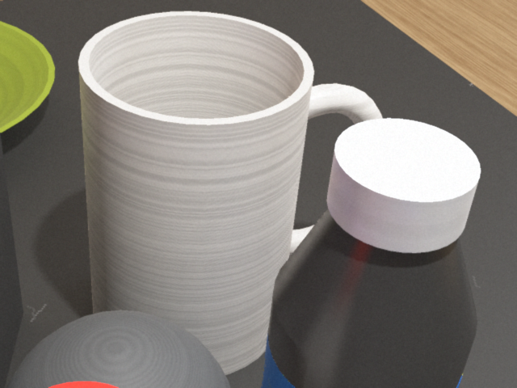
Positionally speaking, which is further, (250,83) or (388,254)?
(250,83)

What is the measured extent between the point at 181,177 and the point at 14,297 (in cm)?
9.4

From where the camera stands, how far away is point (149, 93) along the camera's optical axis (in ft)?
0.97

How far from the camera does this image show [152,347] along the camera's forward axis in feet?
0.71

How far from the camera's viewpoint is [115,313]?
0.23 meters

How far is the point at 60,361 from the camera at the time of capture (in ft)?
0.70

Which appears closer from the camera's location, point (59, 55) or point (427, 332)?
point (427, 332)

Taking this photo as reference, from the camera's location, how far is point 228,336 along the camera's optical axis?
28.3 cm

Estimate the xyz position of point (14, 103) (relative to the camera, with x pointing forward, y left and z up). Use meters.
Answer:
(0.405, 0.120, 0.044)

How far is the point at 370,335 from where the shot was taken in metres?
0.17

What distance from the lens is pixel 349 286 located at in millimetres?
173

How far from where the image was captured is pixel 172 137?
230mm

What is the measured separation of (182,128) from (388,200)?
85 mm

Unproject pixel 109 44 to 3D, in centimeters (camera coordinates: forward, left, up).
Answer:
(26.9, 4.9, 4.9)

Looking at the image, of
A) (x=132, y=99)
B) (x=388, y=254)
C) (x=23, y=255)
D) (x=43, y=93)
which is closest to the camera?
(x=388, y=254)

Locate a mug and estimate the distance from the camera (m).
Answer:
(198, 181), 0.239 m

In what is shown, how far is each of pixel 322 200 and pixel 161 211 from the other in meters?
0.15

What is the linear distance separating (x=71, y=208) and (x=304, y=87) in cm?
15.4
